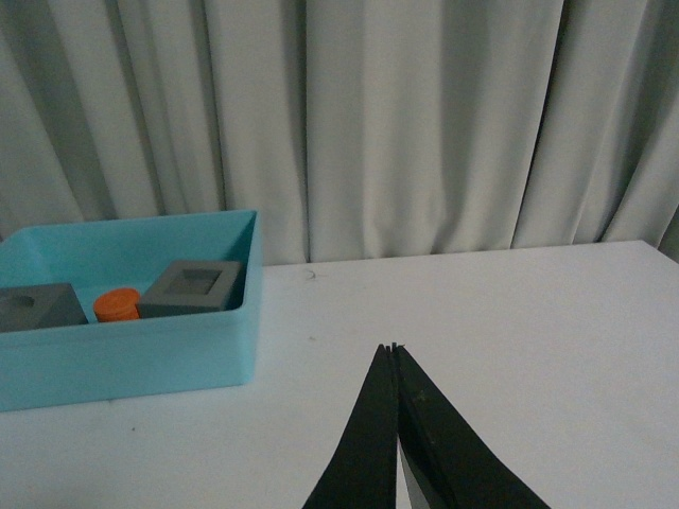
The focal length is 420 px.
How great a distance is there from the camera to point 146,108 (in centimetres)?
51.0

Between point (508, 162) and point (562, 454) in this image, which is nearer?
point (562, 454)

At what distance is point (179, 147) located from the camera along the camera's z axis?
0.53 metres

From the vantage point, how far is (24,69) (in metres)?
0.49

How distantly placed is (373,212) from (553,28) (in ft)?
1.02

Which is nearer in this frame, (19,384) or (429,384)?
(429,384)

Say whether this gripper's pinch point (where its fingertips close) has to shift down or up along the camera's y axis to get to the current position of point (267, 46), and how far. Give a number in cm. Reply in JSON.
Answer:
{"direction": "up", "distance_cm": 27.1}

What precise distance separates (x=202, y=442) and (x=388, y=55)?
18.37 inches

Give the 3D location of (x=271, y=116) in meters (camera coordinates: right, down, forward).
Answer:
(-0.087, -0.181, 0.531)

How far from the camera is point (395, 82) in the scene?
524mm

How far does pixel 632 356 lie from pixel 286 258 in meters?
0.46

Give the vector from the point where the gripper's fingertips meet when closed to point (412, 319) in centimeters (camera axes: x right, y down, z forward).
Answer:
(8.2, 5.3, 43.0)

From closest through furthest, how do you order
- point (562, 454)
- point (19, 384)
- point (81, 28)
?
point (562, 454) < point (19, 384) < point (81, 28)

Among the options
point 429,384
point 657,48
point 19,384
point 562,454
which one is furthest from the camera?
point 657,48

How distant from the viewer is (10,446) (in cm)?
38.5

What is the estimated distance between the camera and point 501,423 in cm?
39.6

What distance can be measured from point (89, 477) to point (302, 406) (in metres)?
0.19

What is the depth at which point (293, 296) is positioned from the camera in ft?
1.90

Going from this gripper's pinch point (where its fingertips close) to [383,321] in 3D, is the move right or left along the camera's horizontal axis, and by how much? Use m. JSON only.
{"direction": "right", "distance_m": 0.046}

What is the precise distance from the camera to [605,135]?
1.869ft

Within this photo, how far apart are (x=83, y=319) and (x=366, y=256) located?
1.274 ft

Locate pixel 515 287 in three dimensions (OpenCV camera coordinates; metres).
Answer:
(0.241, 0.039, 0.582)

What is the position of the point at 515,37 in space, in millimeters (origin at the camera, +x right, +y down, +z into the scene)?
(205, -261, 492)

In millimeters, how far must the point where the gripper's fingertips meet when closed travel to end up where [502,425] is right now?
354

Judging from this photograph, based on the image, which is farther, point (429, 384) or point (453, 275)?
point (453, 275)

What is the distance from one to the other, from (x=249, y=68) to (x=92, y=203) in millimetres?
296

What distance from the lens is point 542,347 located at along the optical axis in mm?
481
